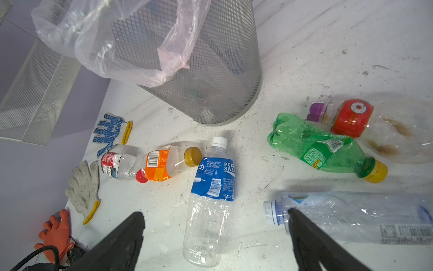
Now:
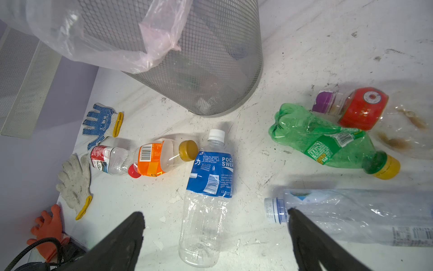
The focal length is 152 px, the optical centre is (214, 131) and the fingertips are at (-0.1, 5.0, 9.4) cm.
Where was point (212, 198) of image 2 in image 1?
[215, 201]
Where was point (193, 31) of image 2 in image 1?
[200, 53]
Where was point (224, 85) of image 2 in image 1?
[226, 96]
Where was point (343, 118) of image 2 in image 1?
[334, 127]
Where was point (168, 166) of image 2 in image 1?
[173, 171]
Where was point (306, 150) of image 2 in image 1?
[302, 156]
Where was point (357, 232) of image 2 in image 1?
[350, 232]
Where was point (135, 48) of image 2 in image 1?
[152, 67]
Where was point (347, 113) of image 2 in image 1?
[337, 122]
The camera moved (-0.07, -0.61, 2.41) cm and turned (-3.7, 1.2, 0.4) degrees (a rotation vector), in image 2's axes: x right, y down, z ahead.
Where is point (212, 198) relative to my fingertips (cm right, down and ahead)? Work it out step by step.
In image 1: (215, 201)
Lens distortion: small
Without the rotation = (215, 201) rotated by (3.7, -1.2, -0.4) degrees = (212, 189)
Shift in y = 189 - 198 = -9 px, too small to triangulate
Estimated depth ~ 27.3 cm
Right of the camera ~ -0.2 cm
Down from the camera ~ 11.4 cm
From the fingertips = (right, down, depth) - fingertips = (-0.2, 11.4, 27.3) - (-0.1, 5.0, 9.4) = (-0.1, 6.4, 17.9) cm
Between the fingers? no
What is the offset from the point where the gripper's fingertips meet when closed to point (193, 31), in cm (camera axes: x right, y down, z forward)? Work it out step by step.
In image 1: (200, 53)
Lens distortion: small
Without the rotation = (200, 53) rotated by (3.7, -1.2, -0.4) degrees = (196, 40)
Shift in y = 40 - 31 = 9 px, too small to triangulate
Estimated depth ~ 15.5 cm
Right of the camera ~ -2.1 cm
Down from the camera ~ -9.5 cm
From the fingertips = (right, down, depth) - fingertips = (-2.1, -9.5, 15.5) - (-0.1, 5.0, 9.4) = (-2.0, -14.5, 6.1) cm
Between the fingers? no
